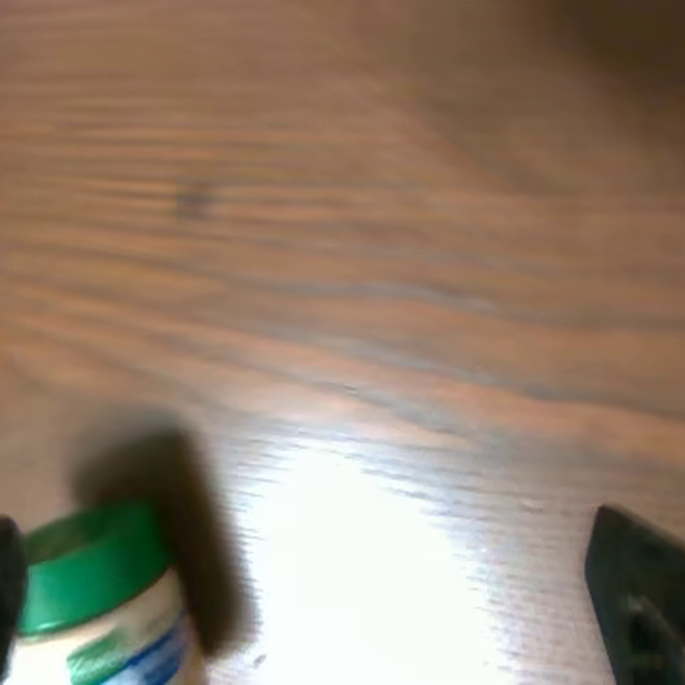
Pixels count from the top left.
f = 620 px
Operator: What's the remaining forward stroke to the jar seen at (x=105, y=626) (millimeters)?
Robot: 78
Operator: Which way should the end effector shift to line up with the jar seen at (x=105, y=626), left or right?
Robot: left
